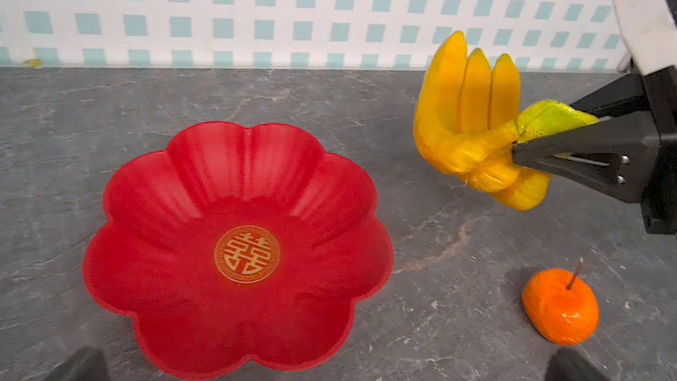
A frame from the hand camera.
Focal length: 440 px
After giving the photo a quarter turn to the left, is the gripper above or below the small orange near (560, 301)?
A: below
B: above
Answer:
A
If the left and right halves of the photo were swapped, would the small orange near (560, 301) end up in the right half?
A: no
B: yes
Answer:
A
